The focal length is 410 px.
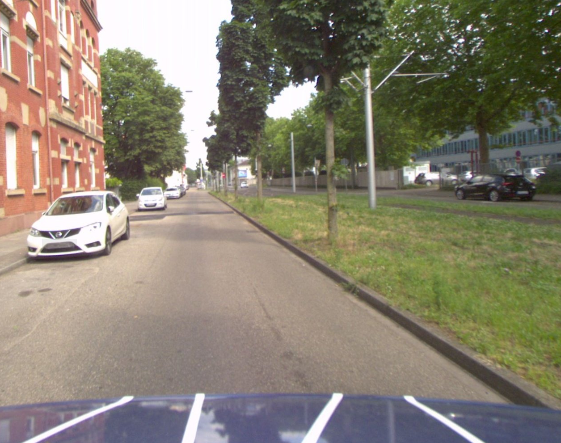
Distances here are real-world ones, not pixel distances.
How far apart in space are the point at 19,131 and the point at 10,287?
8915mm

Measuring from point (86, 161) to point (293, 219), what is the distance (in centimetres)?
1275

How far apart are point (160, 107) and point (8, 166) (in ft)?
102

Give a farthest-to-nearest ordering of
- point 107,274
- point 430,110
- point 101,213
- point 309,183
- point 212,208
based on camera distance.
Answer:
point 309,183 → point 430,110 → point 212,208 → point 101,213 → point 107,274

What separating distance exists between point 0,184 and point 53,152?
4.78 meters

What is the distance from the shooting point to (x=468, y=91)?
3181 cm

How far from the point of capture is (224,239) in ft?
39.2

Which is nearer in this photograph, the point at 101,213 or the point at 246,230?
the point at 101,213

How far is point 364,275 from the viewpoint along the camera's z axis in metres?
6.83

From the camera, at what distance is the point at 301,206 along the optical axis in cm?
2255

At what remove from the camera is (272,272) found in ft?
25.4

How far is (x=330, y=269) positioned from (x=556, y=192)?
22.8 m

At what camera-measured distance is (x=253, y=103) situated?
17.0 m

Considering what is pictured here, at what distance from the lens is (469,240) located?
10.2 meters

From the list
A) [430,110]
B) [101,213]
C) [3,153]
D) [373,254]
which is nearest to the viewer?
[373,254]

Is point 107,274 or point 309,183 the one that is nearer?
point 107,274

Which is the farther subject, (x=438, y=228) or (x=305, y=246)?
(x=438, y=228)

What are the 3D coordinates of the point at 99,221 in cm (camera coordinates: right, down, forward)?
(-421, 1, 877)

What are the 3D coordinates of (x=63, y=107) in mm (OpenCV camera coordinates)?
(-10412, -5396, 17553)

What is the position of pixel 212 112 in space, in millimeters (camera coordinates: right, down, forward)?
(-6733, -10366, 37645)

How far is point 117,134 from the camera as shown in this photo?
4041 cm

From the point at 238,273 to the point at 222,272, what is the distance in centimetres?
34

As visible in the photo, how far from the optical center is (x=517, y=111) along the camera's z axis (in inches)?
1337
